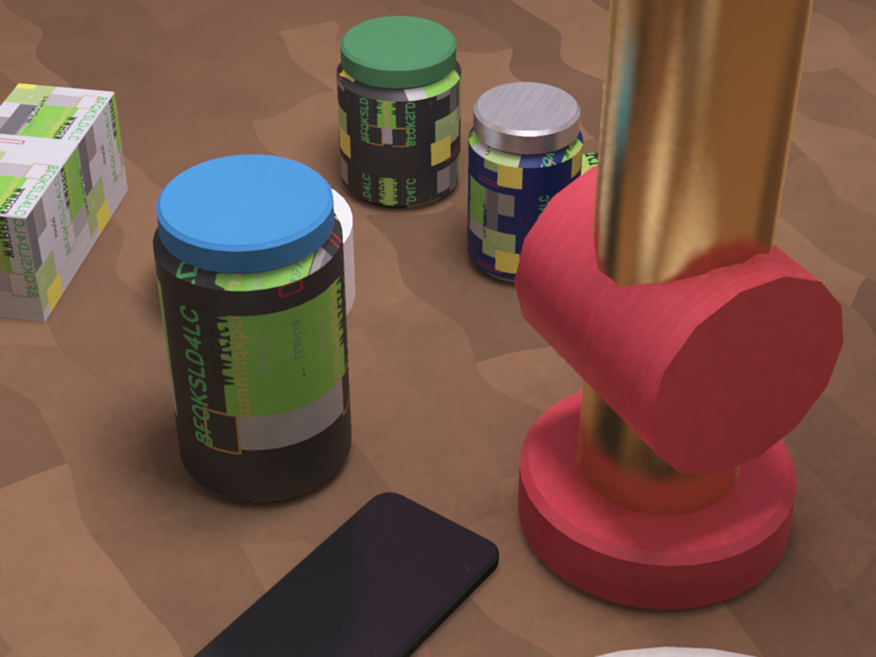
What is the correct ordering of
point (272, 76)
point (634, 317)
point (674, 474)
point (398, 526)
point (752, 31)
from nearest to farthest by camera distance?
1. point (752, 31)
2. point (634, 317)
3. point (674, 474)
4. point (398, 526)
5. point (272, 76)

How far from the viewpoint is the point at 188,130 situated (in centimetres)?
104.1

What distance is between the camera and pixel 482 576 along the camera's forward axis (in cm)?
71.3

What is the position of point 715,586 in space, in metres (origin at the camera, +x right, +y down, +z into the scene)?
(0.121, 0.112, 0.695)

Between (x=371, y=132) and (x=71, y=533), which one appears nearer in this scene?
(x=71, y=533)

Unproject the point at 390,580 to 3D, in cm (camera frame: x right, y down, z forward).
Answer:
(-2.1, 11.2, 70.7)

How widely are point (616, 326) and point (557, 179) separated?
23.7 cm

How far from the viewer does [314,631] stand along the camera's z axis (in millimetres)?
684

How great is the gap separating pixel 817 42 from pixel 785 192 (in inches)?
8.20

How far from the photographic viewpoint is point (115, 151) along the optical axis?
0.95 m

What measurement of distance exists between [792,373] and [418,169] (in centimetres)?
34.7

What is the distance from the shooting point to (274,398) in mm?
716

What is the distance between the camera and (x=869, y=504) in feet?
2.49

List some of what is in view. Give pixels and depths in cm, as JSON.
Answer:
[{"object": "box", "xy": [53, 190], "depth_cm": 86.5}]

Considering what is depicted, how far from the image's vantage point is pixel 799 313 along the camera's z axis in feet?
2.09

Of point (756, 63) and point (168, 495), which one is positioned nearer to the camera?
point (756, 63)

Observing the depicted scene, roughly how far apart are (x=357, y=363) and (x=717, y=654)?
27.0 centimetres

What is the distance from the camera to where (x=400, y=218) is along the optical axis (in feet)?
3.14
